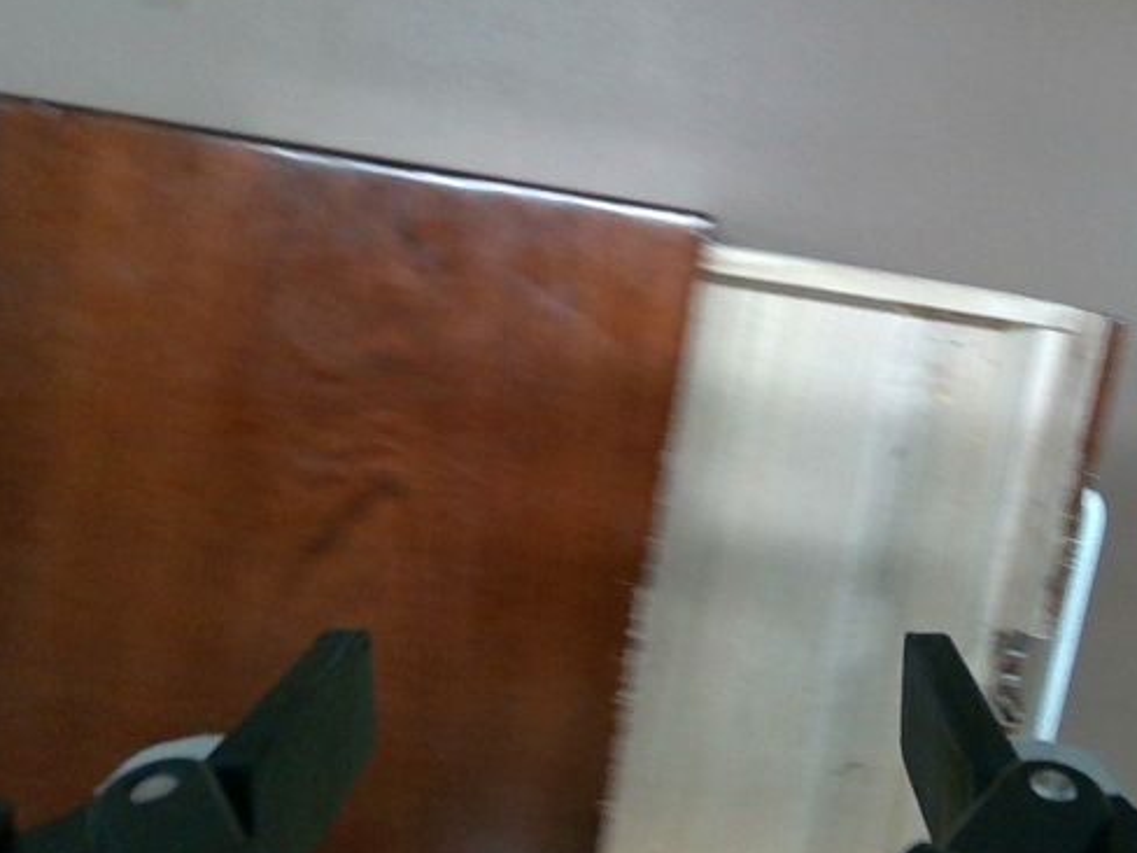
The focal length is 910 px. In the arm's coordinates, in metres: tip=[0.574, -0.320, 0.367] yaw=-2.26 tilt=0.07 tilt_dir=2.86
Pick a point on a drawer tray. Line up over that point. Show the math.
Drawer tray: at (853, 539)
Where the gripper would land: (656, 417)
Gap right in the picture ≈ 0.092 m
Gap up in the picture ≈ -0.090 m
Picture right, in the arm's axes = (cos(yaw), sin(yaw)) = (cos(-2.26), sin(-2.26)) = (-0.636, -0.772)
Picture up, in the arm's axes = (-sin(yaw), cos(yaw)) = (0.772, -0.636)
Move = gap right × picture right + gap up × picture up = 0.092 × (-0.636, -0.772) + (-0.090) × (0.772, -0.636) = (-0.128, -0.014) m
Goal = tip + move = (0.574, -0.320) + (-0.128, -0.014) = (0.446, -0.334) m
Length of the move = √((-0.128)² + (-0.014)²) = 0.129 m
Lined up already (within 0.02 m)? 0.129 ≥ 0.02, so no
